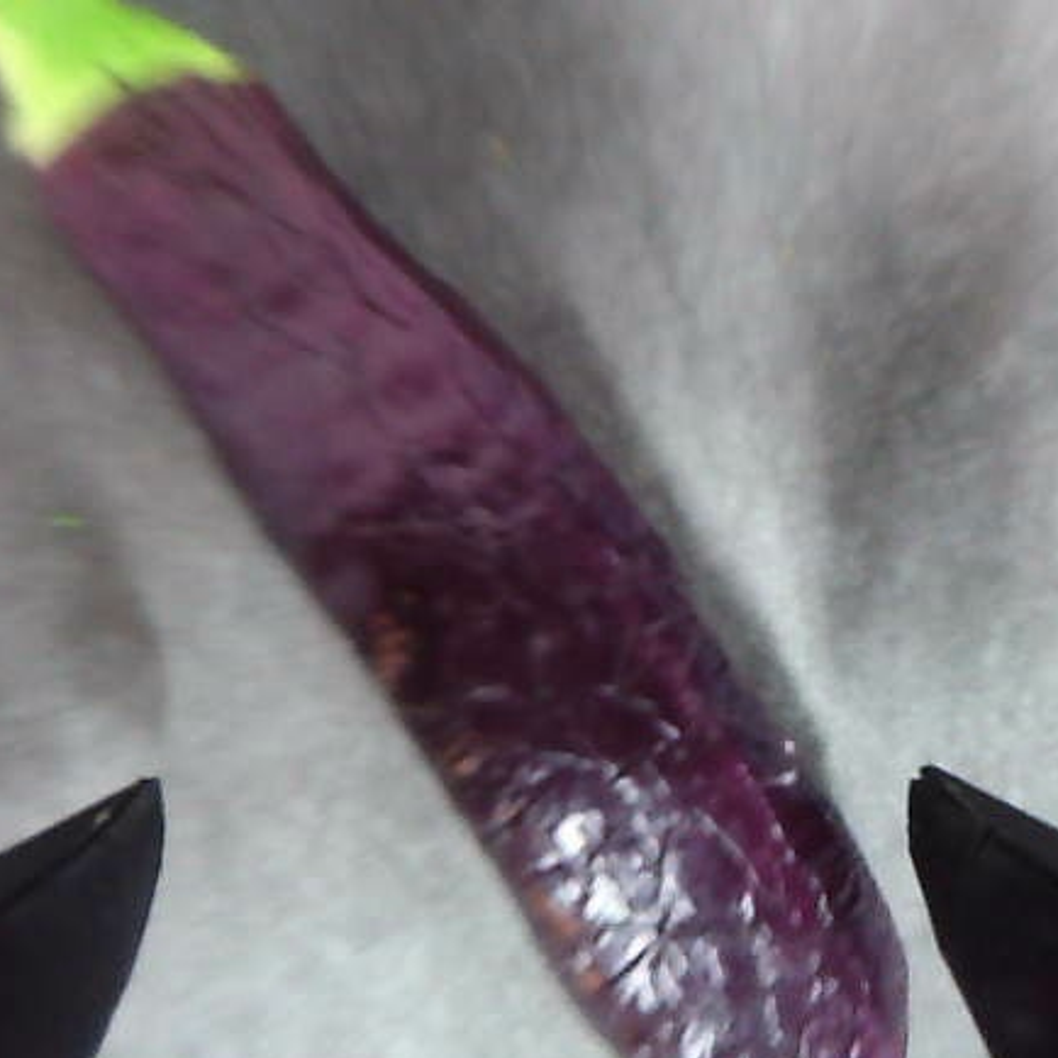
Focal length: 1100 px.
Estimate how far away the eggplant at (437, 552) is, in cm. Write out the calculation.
Physical size ≈ 3.5 cm
Opposite edges: (337, 620), (592, 449)
Size in the image = √((592 - 337)² + (620 - 449)²) = 307 px
Depth = focal length · physical size / size in the image = 1100 · 3.5 / 307 = 12.5 cm
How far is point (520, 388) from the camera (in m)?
0.12
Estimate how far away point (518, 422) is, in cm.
12.0
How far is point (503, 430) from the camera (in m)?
0.12
